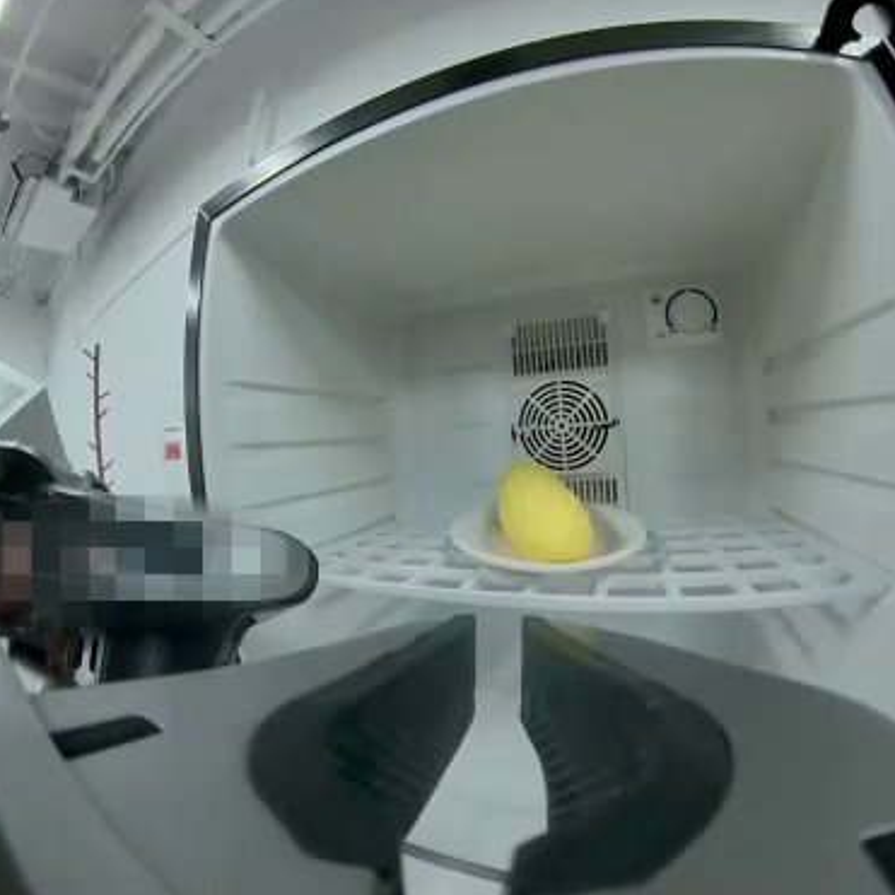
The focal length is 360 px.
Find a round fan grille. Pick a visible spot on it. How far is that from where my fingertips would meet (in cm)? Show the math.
Where the fingertips would meet: pixel (478, 605), depth ≈ 10.7 cm
Round fan grille: pixel (563, 428), depth ≈ 31.8 cm
Ahead = object depth - fingertip depth = 31.8 - 10.7 = 21.1 cm
Right of the fingertips ≈ 6.2 cm
Down from the fingertips ≈ -5.8 cm
Distance = sqrt(ahead^2 + right^2 + down^2) = sqrt(21.1^2 + 6.2^2 + (-5.8)^2) = 22.7 cm
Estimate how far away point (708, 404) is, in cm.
28.6
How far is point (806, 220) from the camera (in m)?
0.157
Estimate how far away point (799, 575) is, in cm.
14.6
